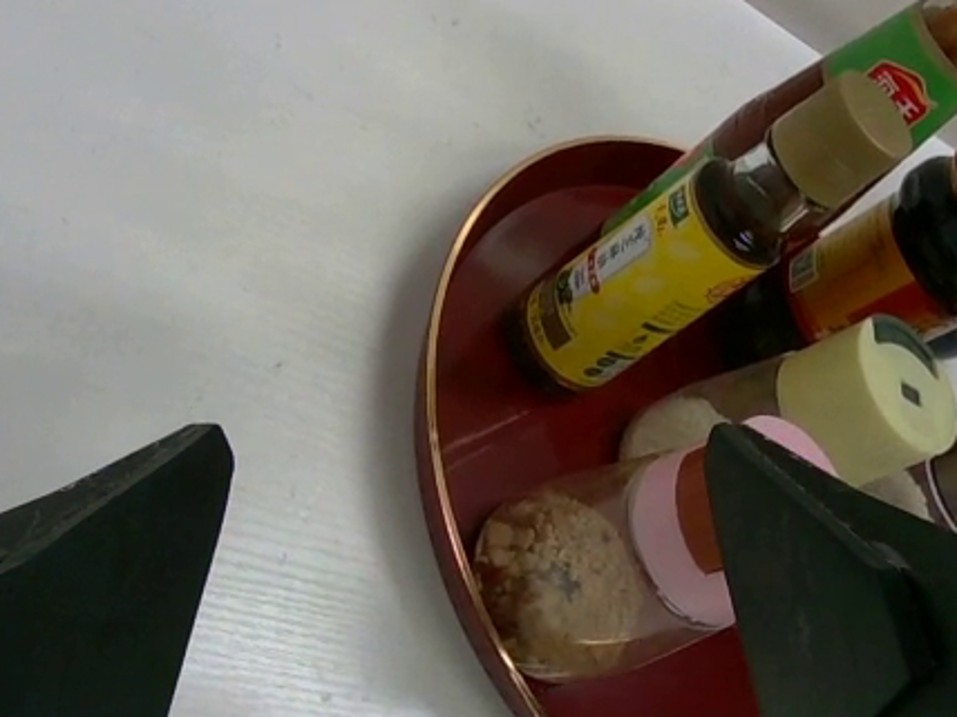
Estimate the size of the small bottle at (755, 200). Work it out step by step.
Actual span ≈ 14.5 cm
Endpoints: (528, 364), (891, 103)
Span in the image = √((891 − 528)² + (364 − 103)²) = 447 px
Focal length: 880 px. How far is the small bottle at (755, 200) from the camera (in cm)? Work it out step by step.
Distance = focal length × actual span / span in the image = 880 × 14.5 / 447 = 28.5 cm
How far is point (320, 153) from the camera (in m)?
0.324
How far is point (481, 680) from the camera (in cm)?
27.1
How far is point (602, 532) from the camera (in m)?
0.238
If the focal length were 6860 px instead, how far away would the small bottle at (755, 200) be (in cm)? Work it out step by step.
Distance = focal length × actual span / span in the image = 6860 × 14.5 / 447 = 222.5 cm
